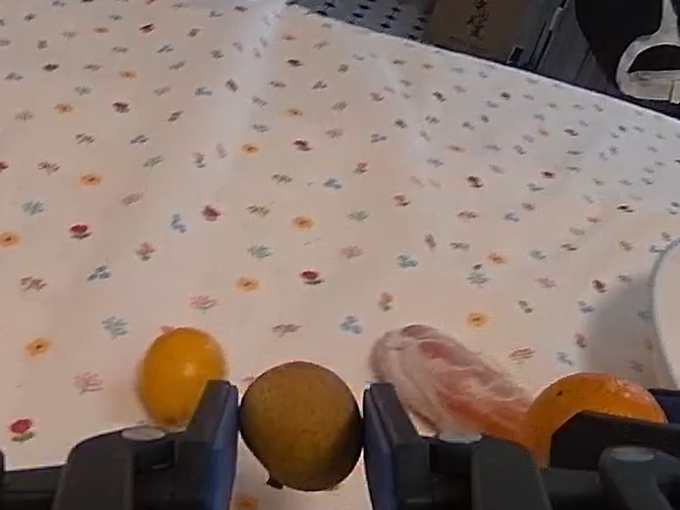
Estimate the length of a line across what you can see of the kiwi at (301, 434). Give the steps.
Physical span ≈ 2.4 cm
Endpoints: (301, 362), (301, 491)
Span in the image = 491 - 362 = 129 px
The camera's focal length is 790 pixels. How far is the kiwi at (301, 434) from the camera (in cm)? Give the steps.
Distance from the camera = focal length · physical span / span in the image = 790 · 2.4 / 129 = 14.7 cm
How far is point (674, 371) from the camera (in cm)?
23.2
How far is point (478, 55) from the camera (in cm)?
246.0
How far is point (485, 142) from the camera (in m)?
0.413
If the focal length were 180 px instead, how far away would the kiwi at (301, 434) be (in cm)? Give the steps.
Distance from the camera = focal length · physical span / span in the image = 180 · 2.4 / 129 = 3.3 cm
